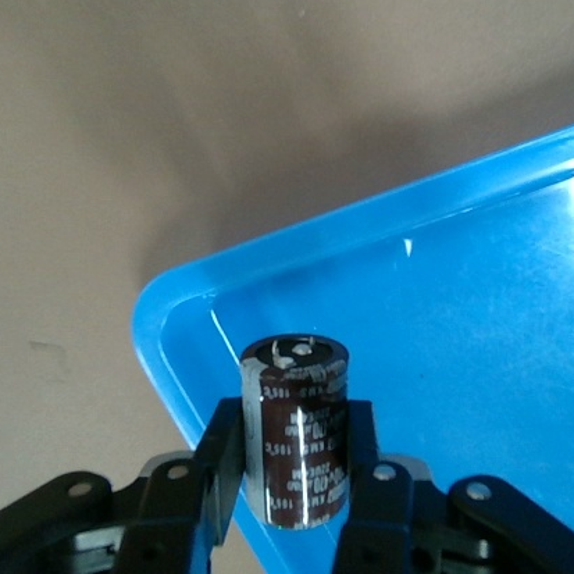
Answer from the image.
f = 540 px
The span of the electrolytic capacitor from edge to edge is 2.7 cm.
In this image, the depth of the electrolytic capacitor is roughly 13.7 cm.
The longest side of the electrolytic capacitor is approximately 5.1 cm.
